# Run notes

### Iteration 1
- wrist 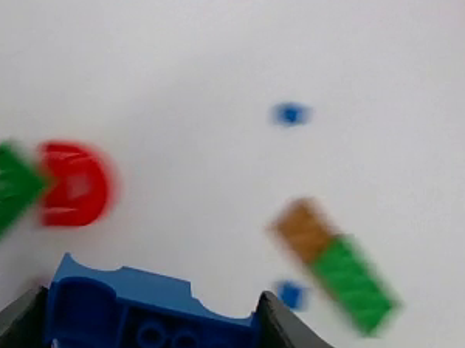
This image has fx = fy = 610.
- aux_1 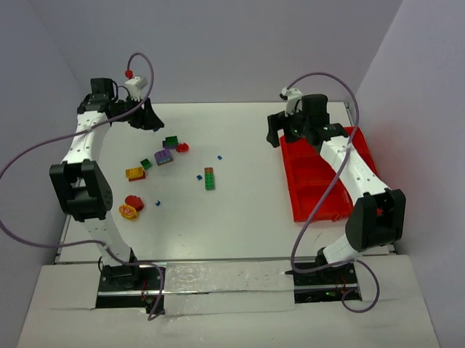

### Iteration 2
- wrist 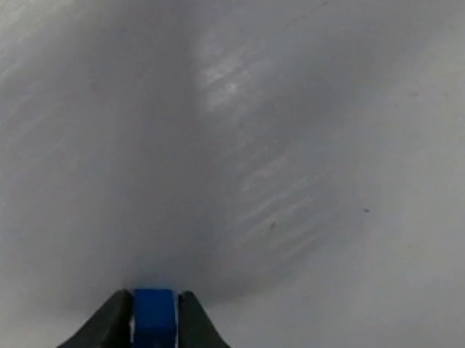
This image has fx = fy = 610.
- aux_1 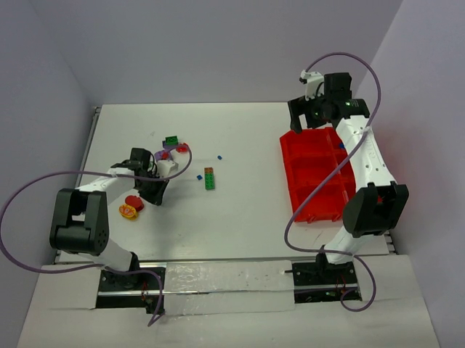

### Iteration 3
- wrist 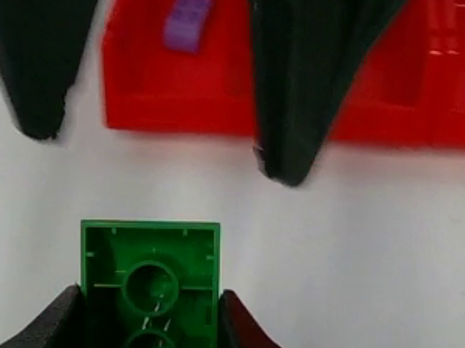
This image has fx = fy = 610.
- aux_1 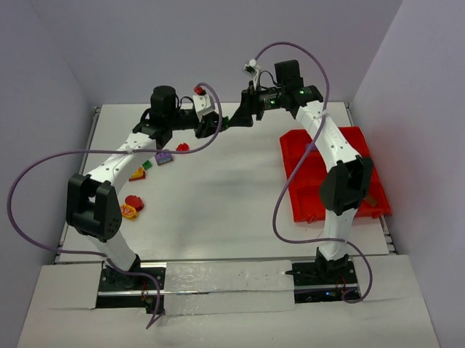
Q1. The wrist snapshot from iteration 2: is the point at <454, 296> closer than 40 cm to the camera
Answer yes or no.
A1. Yes.

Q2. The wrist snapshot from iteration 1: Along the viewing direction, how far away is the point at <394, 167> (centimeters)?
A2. 41.8 cm.

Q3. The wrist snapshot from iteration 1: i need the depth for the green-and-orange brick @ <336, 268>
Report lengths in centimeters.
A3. 38.8 cm.

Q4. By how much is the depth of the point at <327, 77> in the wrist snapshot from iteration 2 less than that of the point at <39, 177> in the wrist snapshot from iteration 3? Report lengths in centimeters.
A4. 35.0 cm.

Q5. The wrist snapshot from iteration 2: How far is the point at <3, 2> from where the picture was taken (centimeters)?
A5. 11.4 cm.

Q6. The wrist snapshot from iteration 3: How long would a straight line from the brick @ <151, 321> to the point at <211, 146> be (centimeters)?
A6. 35.9 cm.

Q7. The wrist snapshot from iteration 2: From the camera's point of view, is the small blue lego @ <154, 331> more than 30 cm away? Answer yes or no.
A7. No.

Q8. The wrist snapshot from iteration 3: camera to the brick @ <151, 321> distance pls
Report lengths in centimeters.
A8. 13.5 cm.

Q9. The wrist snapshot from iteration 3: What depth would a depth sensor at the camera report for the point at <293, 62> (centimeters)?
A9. 10.7 cm.

